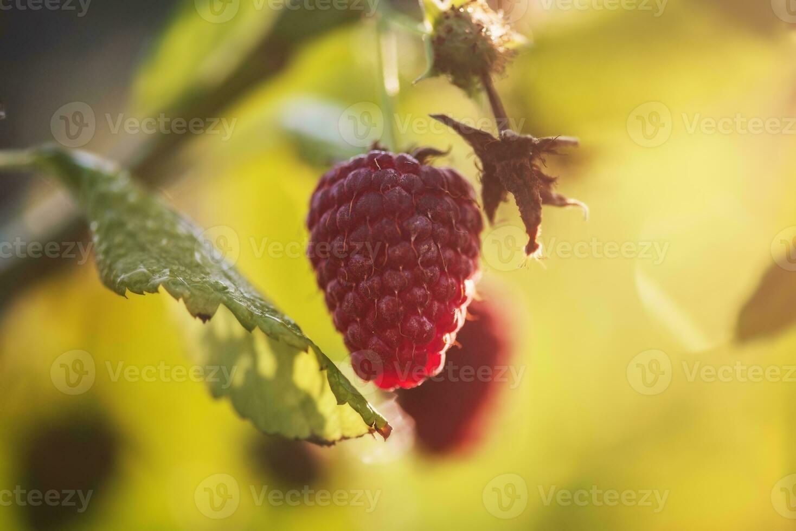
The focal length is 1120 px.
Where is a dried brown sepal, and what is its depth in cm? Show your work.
Pixel: (515, 173)
Edges: (444, 114), (586, 211)
Apparent size = √((586 − 444)² + (211 − 114)²) = 172 px
Actual size ≈ 1.6 cm
Distance = focal length × actual size / apparent size = 1120 × 1.6 / 172 = 10.4 cm
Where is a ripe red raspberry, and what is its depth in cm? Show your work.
Pixel: (396, 262)
Edges: (386, 153), (405, 386)
Apparent size = √((405 − 386)² + (386 − 153)²) = 234 px
Actual size ≈ 2.3 cm
Distance = focal length × actual size / apparent size = 1120 × 2.3 / 234 = 11.0 cm
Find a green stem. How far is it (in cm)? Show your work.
Pixel: (387, 78)
Edges: (382, 15), (390, 150)
Apparent size = √((390 − 382)² + (150 − 15)²) = 135 px
Actual size ≈ 1.7 cm
Distance = focal length × actual size / apparent size = 1120 × 1.7 / 135 = 14.1 cm
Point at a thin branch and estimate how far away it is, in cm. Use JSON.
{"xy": [495, 102], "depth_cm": 11.0}
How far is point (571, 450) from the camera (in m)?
0.189
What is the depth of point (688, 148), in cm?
17.2
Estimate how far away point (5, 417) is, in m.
0.160
